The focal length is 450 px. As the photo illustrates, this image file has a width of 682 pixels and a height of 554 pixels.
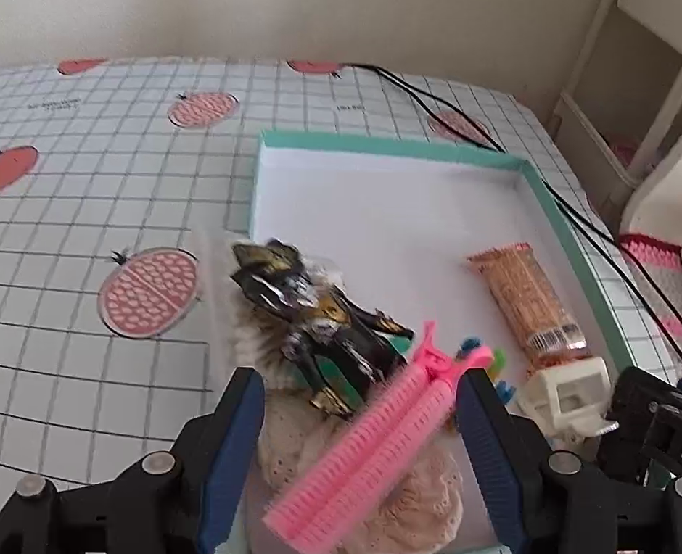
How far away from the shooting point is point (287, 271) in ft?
0.586

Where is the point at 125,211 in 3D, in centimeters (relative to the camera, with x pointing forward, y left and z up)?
(29.5, 15.7, 4.7)

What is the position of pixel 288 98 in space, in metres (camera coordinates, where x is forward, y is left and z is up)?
(0.422, 0.054, 0.179)

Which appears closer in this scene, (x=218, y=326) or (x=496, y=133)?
(x=218, y=326)

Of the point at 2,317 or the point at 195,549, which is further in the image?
the point at 2,317

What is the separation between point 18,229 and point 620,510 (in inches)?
14.37

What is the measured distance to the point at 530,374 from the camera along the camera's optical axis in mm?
245

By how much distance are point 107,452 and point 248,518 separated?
0.079 meters

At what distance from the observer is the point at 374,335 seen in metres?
0.186

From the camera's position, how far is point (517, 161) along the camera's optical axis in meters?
0.362

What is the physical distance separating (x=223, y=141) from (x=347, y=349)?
0.841 feet

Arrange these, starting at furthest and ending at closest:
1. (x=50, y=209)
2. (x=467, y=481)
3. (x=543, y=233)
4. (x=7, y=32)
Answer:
(x=7, y=32)
(x=543, y=233)
(x=50, y=209)
(x=467, y=481)

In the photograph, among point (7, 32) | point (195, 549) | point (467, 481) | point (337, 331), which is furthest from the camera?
point (7, 32)

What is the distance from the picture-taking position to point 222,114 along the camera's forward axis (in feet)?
1.280

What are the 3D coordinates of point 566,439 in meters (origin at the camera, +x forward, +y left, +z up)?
(0.212, -0.123, -0.090)

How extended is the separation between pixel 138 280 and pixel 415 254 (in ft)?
0.604

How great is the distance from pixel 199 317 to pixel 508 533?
21.6 cm

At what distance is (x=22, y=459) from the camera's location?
0.577ft

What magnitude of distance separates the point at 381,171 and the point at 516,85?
0.356 metres

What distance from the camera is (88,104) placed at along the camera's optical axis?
38.0 cm

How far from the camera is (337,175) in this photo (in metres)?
0.344

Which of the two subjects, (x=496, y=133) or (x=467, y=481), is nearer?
(x=467, y=481)

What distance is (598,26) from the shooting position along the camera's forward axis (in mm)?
460
